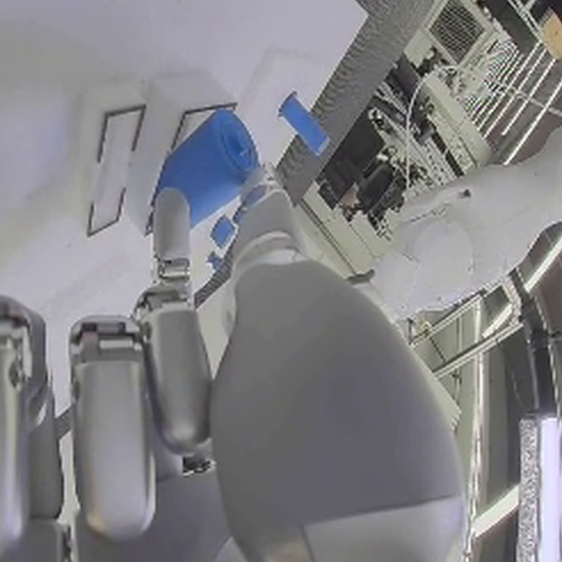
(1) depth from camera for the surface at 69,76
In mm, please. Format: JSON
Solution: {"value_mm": 76}
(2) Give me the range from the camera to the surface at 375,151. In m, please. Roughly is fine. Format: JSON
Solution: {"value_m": 1.71}
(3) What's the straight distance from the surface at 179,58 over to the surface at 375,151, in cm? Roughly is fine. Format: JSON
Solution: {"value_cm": 178}
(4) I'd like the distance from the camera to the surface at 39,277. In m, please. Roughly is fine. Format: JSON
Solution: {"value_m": 0.12}
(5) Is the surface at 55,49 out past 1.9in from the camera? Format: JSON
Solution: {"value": true}
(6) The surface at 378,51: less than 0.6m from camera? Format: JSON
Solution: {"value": true}
